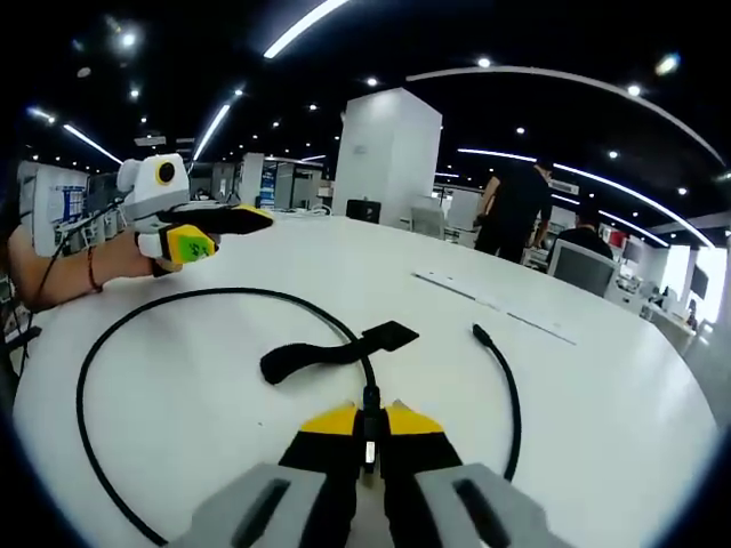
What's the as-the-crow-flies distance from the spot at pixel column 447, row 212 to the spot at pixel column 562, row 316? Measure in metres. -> 2.172 metres
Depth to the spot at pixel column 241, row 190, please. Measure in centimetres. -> 520.4 centimetres
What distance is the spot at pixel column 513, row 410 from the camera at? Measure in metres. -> 0.130 metres
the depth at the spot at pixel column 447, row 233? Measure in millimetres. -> 2361 millimetres
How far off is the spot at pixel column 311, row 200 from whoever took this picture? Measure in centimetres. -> 543.7 centimetres
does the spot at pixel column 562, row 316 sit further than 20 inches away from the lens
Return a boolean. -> False
